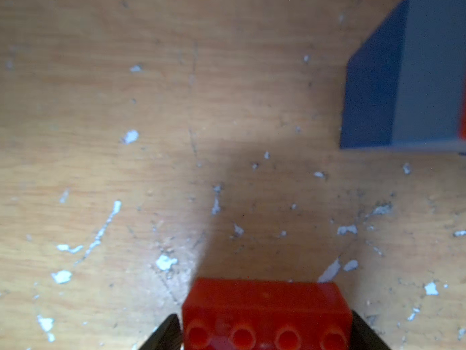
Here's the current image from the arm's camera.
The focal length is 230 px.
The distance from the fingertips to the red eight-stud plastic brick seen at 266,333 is 1.4cm.
